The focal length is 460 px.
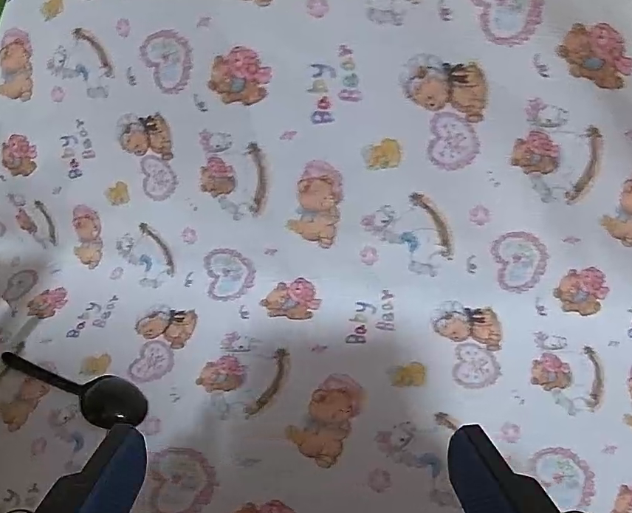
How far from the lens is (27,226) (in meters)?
0.290

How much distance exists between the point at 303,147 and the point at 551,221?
13.2 cm

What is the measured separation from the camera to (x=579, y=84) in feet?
0.544

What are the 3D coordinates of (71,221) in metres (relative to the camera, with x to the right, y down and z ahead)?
(-0.168, -0.028, 0.282)

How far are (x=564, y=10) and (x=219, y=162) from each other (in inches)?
7.36

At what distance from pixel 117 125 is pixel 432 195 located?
0.595 feet

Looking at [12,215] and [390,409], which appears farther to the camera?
[12,215]

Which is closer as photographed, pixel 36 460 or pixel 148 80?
pixel 36 460

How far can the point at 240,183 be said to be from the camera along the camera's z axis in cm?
24.2

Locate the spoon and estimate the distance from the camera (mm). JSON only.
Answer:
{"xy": [110, 400], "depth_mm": 200}

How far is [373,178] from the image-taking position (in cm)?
22.3

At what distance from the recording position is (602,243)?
0.674 feet

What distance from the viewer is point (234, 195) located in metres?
0.247

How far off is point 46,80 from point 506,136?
0.260m

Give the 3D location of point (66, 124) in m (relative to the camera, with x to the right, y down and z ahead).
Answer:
(-0.153, -0.086, 0.244)

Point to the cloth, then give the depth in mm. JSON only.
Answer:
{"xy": [372, 178], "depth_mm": 224}

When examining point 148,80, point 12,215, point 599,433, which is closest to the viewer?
point 599,433

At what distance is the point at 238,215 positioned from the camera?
0.252 meters

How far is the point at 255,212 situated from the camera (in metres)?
0.248
